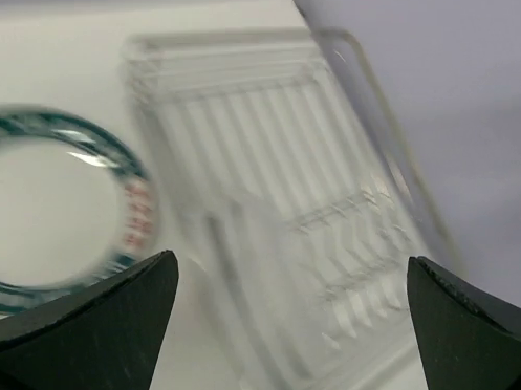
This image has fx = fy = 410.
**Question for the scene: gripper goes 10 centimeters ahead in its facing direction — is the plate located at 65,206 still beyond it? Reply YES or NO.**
YES

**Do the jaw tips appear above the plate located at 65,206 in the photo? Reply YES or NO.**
NO

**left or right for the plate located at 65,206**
left

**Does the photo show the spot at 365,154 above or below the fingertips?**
above

